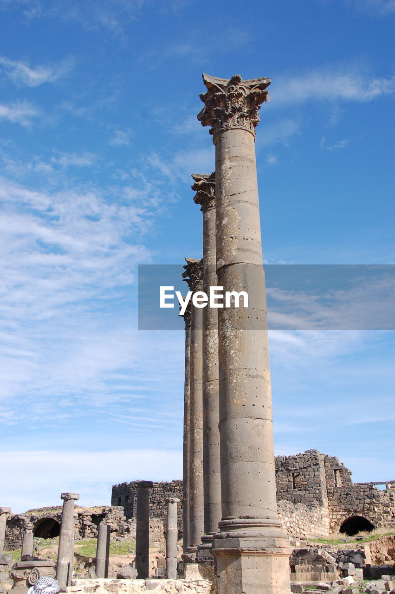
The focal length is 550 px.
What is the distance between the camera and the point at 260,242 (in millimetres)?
10609

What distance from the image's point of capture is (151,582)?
8695 mm

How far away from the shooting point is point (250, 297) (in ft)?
32.2

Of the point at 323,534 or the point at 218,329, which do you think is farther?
the point at 323,534

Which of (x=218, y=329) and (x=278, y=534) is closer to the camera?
(x=278, y=534)

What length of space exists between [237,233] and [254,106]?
3.18 m

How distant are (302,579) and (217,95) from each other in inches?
556

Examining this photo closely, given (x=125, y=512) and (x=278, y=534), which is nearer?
(x=278, y=534)

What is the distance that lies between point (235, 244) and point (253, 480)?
4.23 meters

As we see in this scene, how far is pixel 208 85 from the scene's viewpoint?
39.4ft

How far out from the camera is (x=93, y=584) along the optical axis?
336 inches

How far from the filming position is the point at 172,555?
21.0m

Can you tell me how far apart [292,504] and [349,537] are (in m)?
3.05

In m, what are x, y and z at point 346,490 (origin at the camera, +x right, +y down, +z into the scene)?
(8.39, 10.88, 30.98)

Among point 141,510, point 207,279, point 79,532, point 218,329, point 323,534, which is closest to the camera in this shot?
point 218,329

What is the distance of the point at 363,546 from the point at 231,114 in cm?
1780

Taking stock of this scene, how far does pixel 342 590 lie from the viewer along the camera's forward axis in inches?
503

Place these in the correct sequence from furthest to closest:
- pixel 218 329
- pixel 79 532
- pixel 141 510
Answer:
pixel 79 532, pixel 141 510, pixel 218 329

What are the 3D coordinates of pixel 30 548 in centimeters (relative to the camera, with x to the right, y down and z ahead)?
(-813, 1226, 2692)

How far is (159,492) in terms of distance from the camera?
1571 inches

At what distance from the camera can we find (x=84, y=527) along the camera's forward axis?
37.7 meters

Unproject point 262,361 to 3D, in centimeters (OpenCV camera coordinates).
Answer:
(110, 110, 941)

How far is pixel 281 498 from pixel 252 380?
2523cm
